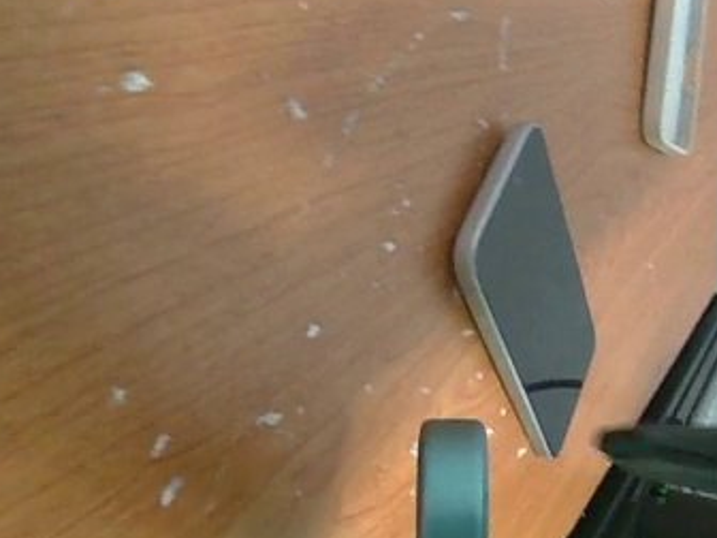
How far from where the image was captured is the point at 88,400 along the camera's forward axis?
0.526ft

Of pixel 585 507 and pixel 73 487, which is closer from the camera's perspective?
pixel 73 487

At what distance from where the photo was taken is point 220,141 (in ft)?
0.606

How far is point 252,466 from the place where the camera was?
0.202 meters

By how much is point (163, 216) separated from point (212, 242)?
1.5cm

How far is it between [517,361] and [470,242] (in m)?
0.065

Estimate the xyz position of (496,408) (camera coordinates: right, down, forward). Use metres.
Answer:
(0.054, 0.055, 0.321)

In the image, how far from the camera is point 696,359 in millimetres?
631

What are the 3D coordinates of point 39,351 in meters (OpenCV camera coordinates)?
(-0.055, 0.015, 0.151)

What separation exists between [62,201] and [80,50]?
2.7 centimetres

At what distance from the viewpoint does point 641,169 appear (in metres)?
0.465

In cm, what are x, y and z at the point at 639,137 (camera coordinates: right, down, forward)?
(15.6, -7.3, 45.5)

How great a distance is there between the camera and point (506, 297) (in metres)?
0.295

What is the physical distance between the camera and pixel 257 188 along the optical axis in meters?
0.195

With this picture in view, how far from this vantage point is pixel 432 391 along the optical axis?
27.6 cm

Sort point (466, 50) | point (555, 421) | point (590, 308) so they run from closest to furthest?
point (466, 50), point (555, 421), point (590, 308)

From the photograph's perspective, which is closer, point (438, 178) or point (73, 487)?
point (73, 487)

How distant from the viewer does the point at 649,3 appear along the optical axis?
1.463ft

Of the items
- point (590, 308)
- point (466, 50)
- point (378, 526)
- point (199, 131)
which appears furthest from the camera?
point (590, 308)

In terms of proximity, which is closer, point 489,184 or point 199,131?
point 199,131

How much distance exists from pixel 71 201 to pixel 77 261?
1.1 cm

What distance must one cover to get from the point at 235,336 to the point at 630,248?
32.2 centimetres
